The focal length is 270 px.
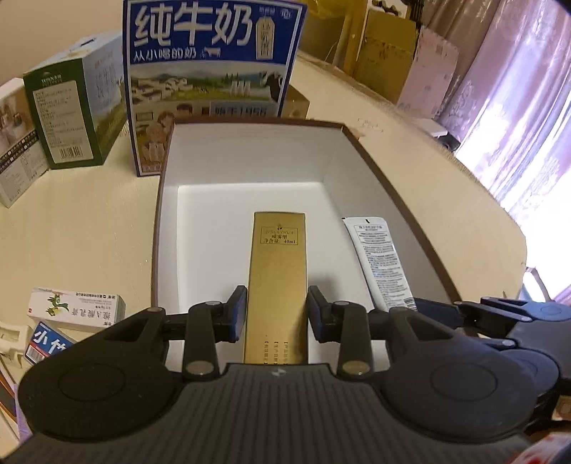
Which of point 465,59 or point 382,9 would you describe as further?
point 465,59

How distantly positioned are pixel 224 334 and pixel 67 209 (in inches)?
14.88

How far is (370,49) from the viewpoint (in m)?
0.86

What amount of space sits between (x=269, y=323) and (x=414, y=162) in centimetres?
61.7

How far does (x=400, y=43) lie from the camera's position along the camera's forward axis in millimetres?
737

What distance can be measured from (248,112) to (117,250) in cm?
26.1

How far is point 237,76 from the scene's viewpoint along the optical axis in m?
0.31

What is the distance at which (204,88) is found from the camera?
1.013 ft

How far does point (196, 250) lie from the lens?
1.041 ft

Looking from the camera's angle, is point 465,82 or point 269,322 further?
point 465,82

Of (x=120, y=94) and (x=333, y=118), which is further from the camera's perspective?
(x=333, y=118)

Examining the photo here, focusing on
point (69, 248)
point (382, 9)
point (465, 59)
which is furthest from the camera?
point (465, 59)

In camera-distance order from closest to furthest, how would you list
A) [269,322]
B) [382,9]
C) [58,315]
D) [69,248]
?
[269,322] → [58,315] → [69,248] → [382,9]

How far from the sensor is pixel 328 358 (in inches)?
9.76

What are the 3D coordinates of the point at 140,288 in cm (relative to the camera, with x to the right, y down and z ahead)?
(-15.9, 7.1, 27.2)

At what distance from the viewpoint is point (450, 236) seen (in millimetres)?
442

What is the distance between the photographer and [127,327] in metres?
0.08

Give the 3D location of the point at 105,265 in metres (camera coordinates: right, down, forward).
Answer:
(-0.215, 0.048, 0.279)

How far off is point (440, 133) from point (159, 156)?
1153 mm

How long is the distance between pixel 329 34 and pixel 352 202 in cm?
118.4

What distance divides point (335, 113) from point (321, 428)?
737 millimetres

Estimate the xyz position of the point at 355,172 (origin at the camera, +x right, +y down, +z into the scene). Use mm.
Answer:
(106, -74, 352)

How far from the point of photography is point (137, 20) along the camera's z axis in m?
0.21
